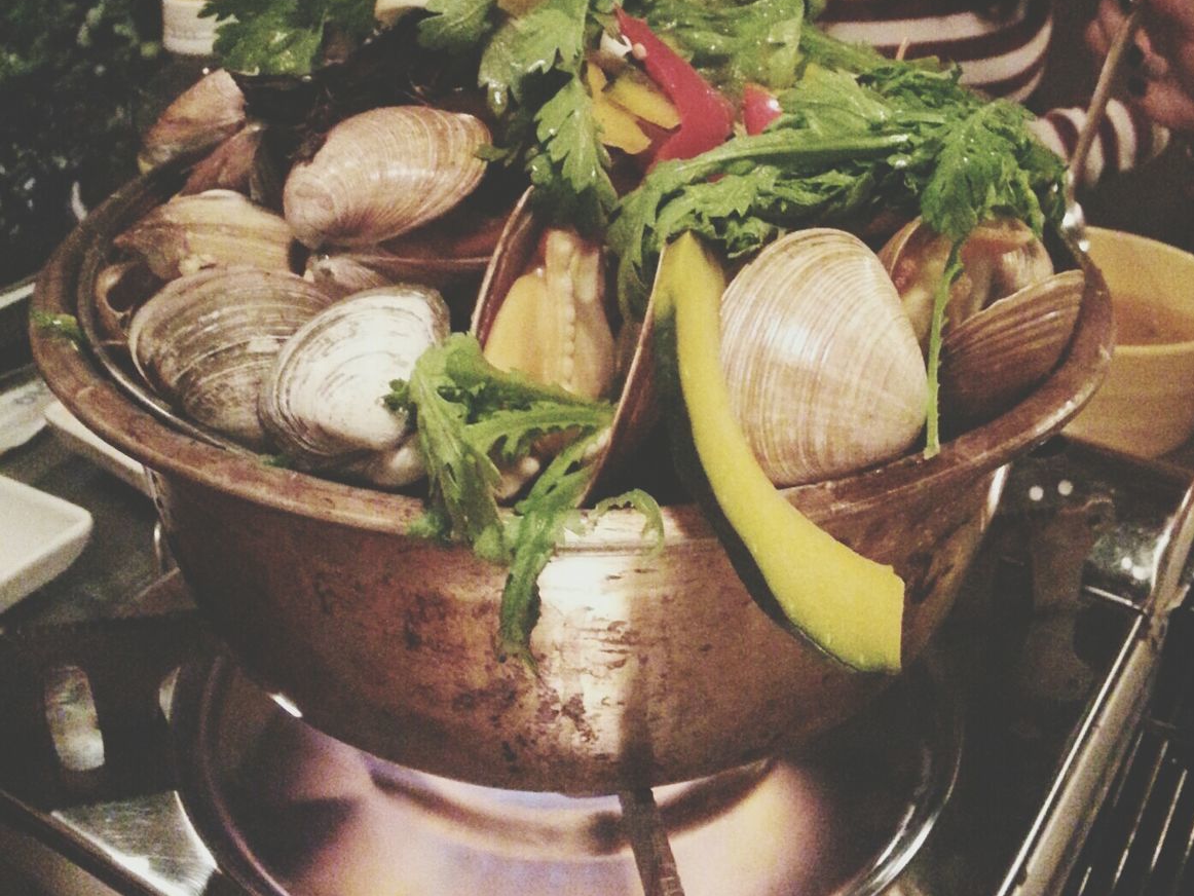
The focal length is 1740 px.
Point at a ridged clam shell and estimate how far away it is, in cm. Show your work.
Location: (821, 358)
Edges: (797, 234), (845, 474)
Size in the image = √((845 - 797)² + (474 - 234)²) = 245 px
Real size ≈ 6.1 cm
Distance = focal length · real size / size in the image = 1740 · 6.1 / 245 = 43.3 cm
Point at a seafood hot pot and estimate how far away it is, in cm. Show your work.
Location: (600, 591)
Edges: (174, 552), (939, 614)
Size in the image = √((939 - 174)² + (614 - 552)²) = 768 px
Real size ≈ 19.5 cm
Distance = focal length · real size / size in the image = 1740 · 19.5 / 768 = 44.2 cm
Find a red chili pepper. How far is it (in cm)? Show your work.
Location: (680, 92)
Edges: (619, 5), (712, 148)
Size in the image = √((712 - 619)² + (148 - 5)²) = 171 px
Real size ≈ 4.7 cm
Distance = focal length · real size / size in the image = 1740 · 4.7 / 171 = 47.8 cm
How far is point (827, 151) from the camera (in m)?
0.459
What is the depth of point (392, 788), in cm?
53.2
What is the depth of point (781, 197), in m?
0.457
